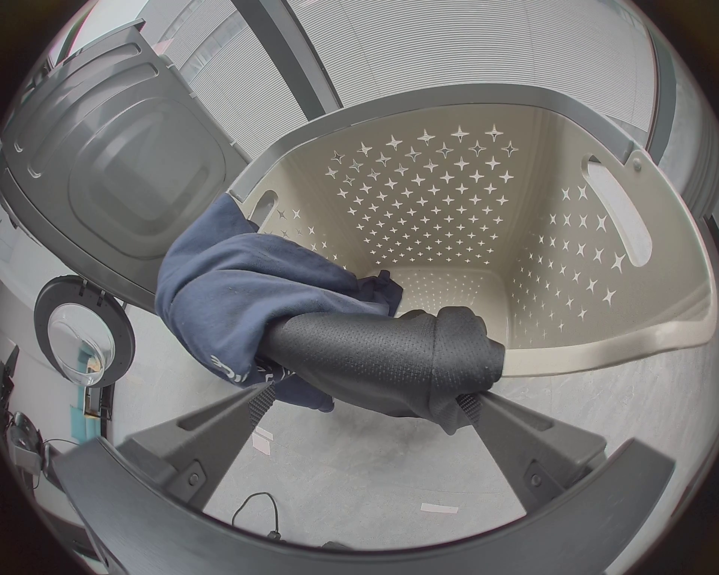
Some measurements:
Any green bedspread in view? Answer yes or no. No.
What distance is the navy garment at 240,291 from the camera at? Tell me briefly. Close to 0.106m.
